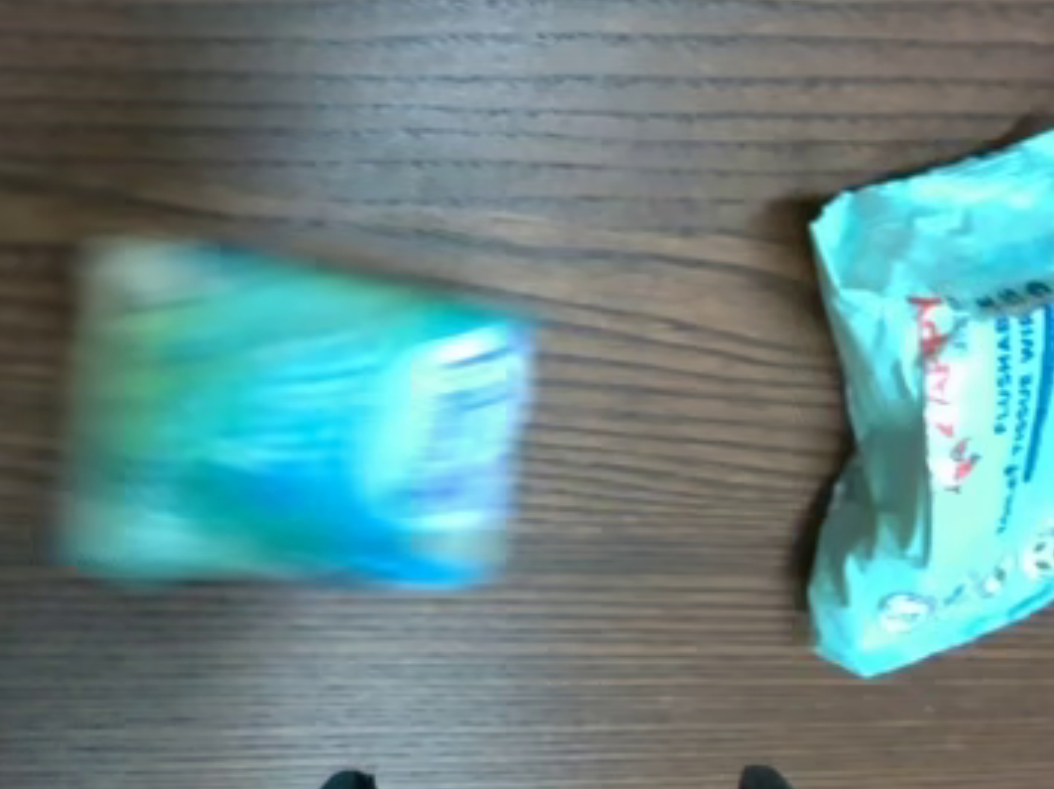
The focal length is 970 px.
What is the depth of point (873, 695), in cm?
27.3
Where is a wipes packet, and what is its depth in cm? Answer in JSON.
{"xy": [978, 254], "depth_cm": 20.6}
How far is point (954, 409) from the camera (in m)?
0.20
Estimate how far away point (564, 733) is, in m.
0.25
